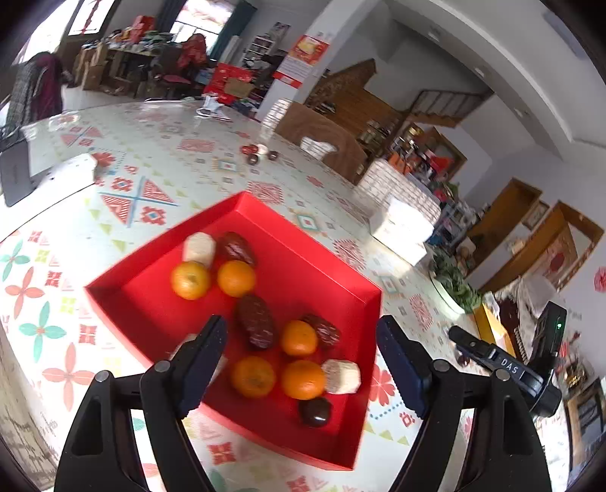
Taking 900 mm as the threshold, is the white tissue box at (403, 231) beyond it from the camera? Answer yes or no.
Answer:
No.
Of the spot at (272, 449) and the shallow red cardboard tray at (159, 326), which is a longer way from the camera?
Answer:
The shallow red cardboard tray at (159, 326).
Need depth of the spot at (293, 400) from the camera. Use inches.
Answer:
Approximately 6.7 in.
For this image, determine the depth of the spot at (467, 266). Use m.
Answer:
Approximately 2.976 m.
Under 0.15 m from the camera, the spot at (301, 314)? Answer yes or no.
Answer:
No.
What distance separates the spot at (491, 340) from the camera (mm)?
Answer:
Approximately 451 mm.
